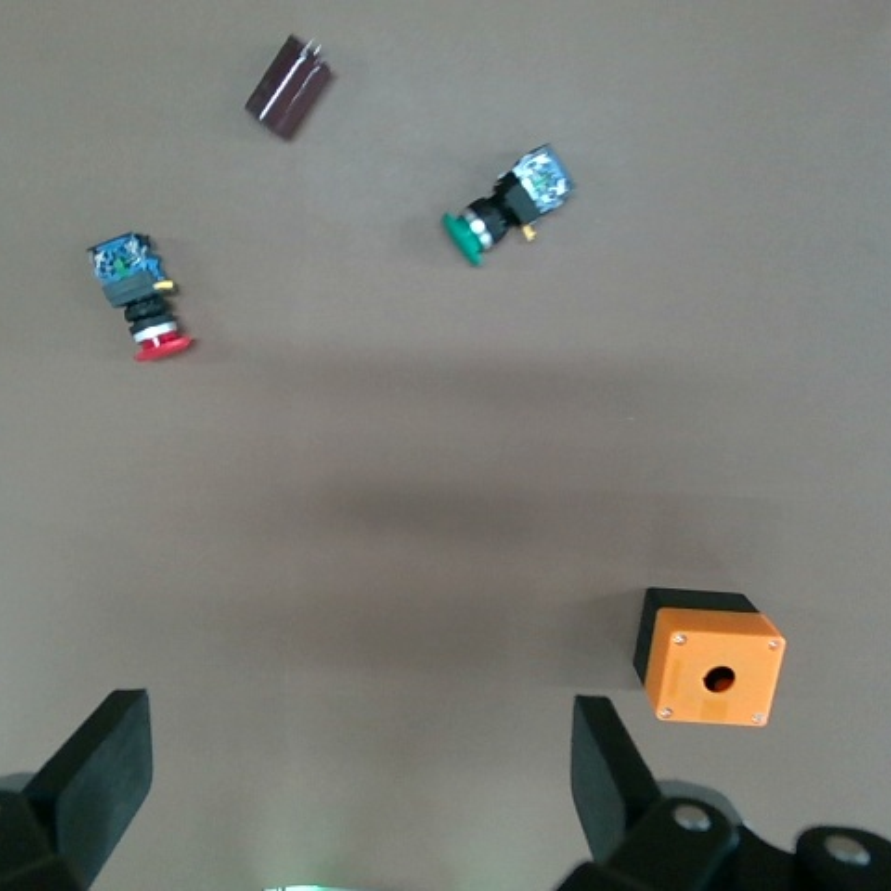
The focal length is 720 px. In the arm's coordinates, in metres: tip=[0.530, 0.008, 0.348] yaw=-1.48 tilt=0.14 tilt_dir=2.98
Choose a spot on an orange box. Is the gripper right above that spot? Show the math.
Orange box: at (710, 654)
Spot straight below the gripper: (412, 407)
Error right in the picture ≈ 0.202 m
Error up in the picture ≈ -0.159 m
Picture right, in the arm's axes = (cos(yaw), sin(yaw)) = (cos(-1.48), sin(-1.48)) = (0.091, -0.996)
Picture up, in the arm's axes = (-sin(yaw), cos(yaw)) = (0.996, 0.091)
Move = error right × picture right + error up × picture up = 0.202 × (0.091, -0.996) + (-0.159) × (0.996, 0.091) = (-0.140, -0.216) m
Goal = tip + move = (0.530, 0.008) + (-0.140, -0.216) = (0.390, -0.208) m
Distance to move = √((-0.140)² + (-0.216)²) = 0.257 m
Lined up (within 0.02 m)? 0.257 ≥ 0.02, so no
